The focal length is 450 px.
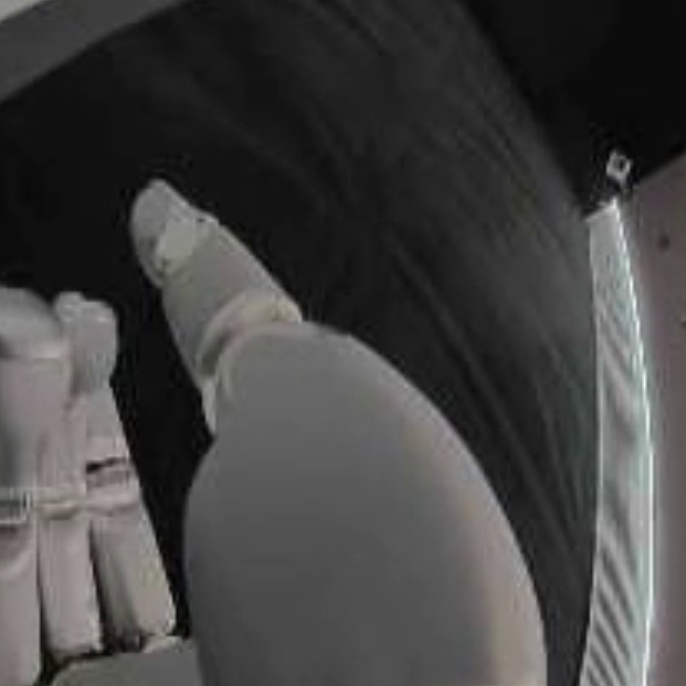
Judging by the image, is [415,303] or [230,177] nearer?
[230,177]

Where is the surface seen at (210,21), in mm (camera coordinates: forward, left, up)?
(885, 255, 585)

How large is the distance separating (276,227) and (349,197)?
0.248 meters

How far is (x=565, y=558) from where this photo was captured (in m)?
1.349

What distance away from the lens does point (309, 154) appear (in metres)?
0.958

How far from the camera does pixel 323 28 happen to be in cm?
119.8

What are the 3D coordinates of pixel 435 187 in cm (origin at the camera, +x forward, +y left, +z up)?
(131.9, -28.4, 36.1)

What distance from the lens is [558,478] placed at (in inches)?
55.78

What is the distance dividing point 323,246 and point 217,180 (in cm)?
24.0

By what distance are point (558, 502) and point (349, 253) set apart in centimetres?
98.1

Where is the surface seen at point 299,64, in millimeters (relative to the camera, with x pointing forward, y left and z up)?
(1053, 76, 555)

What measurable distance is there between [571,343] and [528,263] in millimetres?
366

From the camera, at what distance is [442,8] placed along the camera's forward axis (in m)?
2.049

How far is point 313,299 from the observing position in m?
0.836

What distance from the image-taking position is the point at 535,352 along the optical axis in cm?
150.1

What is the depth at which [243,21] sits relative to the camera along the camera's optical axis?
963 mm

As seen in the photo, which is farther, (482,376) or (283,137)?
(482,376)

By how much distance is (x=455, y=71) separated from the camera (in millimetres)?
1825

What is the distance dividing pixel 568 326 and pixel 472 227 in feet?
2.395

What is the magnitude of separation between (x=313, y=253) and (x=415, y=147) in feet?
2.014
